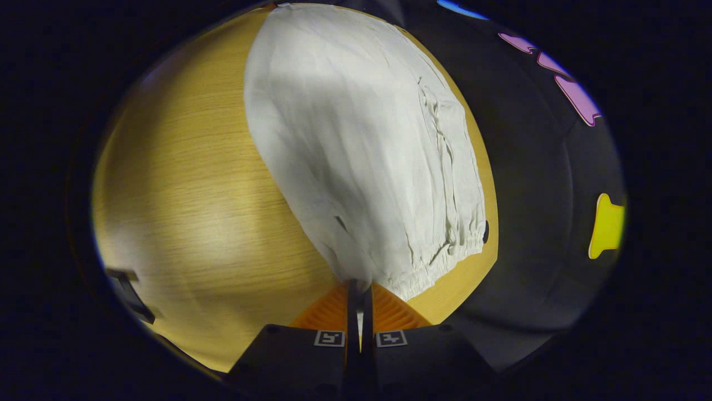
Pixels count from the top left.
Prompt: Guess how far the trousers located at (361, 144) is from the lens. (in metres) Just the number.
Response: 0.143

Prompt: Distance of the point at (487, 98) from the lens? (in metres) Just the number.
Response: 0.295

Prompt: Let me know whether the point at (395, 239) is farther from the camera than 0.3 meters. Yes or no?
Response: No

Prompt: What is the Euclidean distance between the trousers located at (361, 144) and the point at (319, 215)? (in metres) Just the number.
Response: 0.075

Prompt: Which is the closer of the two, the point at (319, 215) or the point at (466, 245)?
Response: point at (319, 215)

